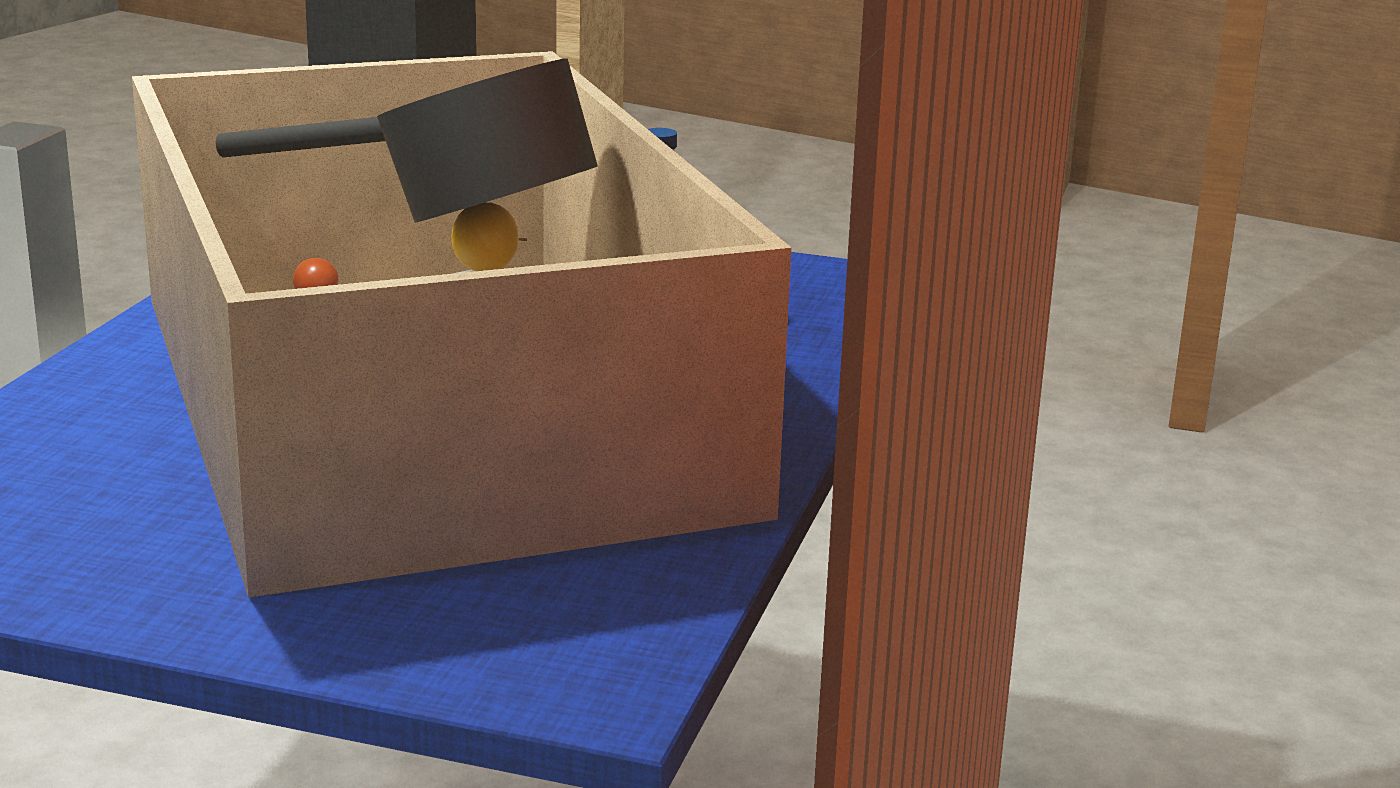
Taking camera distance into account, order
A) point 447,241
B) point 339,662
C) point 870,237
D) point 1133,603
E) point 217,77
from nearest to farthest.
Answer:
point 870,237, point 339,662, point 217,77, point 447,241, point 1133,603

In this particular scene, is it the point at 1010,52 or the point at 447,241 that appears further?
the point at 447,241

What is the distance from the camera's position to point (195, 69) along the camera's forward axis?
543.5 centimetres

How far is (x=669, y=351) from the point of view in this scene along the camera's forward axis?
1.42 m

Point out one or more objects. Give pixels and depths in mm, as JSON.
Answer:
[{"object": "ball", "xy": [315, 274], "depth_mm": 1863}]

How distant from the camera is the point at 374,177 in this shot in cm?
190.2

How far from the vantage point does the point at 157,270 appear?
1.78 meters

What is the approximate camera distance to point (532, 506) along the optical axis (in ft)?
4.68

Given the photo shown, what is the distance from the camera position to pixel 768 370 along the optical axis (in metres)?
1.45

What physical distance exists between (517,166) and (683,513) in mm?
338

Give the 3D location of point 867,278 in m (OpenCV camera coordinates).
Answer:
(0.088, -0.061, 1.032)

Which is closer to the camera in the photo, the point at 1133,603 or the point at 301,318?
the point at 301,318

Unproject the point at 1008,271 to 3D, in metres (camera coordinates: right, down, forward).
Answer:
(0.250, -0.099, 1.598)

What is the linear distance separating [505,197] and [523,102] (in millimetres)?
351

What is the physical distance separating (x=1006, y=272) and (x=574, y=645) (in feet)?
1.63

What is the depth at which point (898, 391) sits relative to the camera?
1131 mm

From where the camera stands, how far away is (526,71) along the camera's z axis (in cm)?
161.6

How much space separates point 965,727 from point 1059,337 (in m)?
2.09
